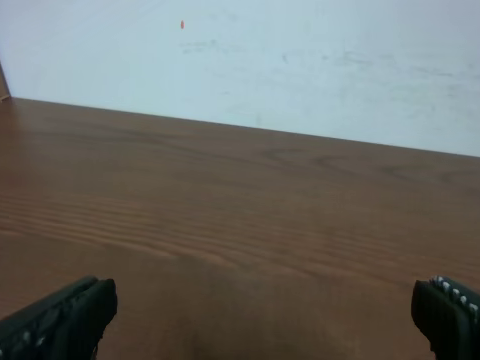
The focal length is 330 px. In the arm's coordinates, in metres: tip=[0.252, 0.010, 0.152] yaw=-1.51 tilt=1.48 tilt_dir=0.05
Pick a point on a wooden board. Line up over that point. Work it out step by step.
Wooden board: at (263, 234)
Where the gripper would land: below the image
Error right in the image ≈ 0.014 m
Error up in the image ≈ 0.216 m
Image right, in the arm's axes = (cos(yaw), sin(yaw)) = (cos(-1.51), sin(-1.51)) = (0.061, -0.998)
Image up, in the arm's axes = (-sin(yaw), cos(yaw)) = (0.998, 0.061)
Move = error right × image right + error up × image up = 0.014 × (0.061, -0.998) + 0.216 × (0.998, 0.061) = (0.216, -0.001) m
New position = tip + move = (0.252, 0.010) + (0.216, -0.001) = (0.468, 0.009) m
Distance to move = √(0.216² + (-0.001)²) = 0.216 m
Lined up before moving (within 0.02 m)? 0.216 ≥ 0.02, so no
